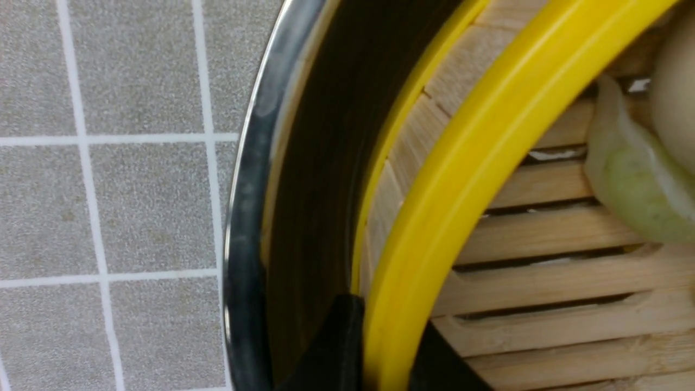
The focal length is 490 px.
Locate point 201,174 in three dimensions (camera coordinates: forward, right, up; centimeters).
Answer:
(16.3, -5.2, 1.0)

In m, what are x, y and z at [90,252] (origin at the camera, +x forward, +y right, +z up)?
(0.167, -0.090, -0.016)

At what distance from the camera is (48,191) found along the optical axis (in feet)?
0.524

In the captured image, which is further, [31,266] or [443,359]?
[31,266]

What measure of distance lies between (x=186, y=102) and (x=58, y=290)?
0.078 meters

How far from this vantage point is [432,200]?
0.070 m

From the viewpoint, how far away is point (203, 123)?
0.523 feet

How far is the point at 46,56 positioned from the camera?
15.0 centimetres

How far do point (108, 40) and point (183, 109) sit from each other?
0.095 feet

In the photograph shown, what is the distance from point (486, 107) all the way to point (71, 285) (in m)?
0.159

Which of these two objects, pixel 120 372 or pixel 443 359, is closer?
pixel 443 359

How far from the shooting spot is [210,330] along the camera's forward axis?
0.178 metres

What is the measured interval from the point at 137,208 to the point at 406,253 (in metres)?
0.121

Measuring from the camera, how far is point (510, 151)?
0.065 m

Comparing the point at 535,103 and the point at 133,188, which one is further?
the point at 133,188

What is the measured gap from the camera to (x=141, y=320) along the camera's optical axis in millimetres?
174

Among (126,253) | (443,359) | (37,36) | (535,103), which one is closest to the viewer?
(535,103)

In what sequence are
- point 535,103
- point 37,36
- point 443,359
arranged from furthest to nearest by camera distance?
point 37,36
point 443,359
point 535,103

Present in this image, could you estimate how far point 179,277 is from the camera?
0.172m

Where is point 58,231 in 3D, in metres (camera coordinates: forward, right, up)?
(0.164, -0.099, -0.009)

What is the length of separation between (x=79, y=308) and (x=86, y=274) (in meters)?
0.013

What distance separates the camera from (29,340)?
0.171 m
